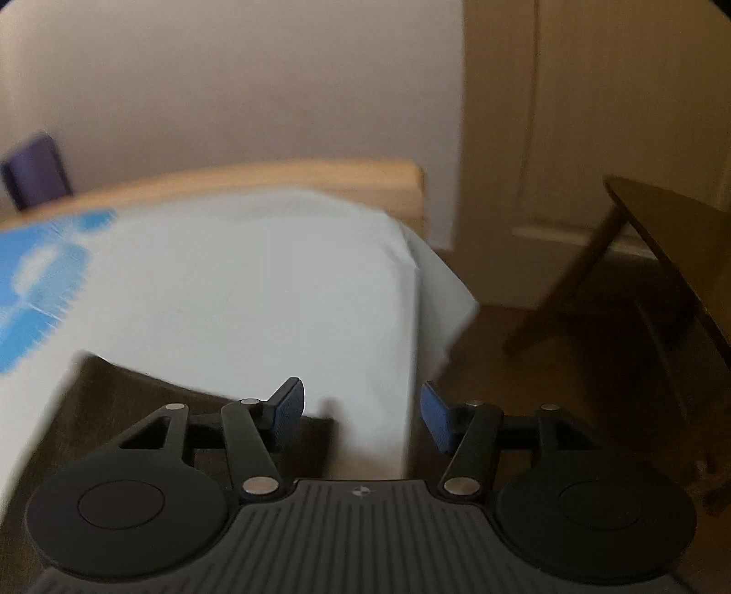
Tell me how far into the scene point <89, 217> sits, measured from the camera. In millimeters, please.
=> 418 millimeters.
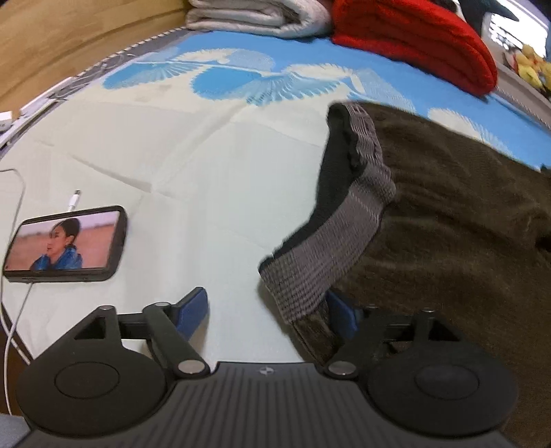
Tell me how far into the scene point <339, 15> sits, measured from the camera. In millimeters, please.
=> 558 millimeters.
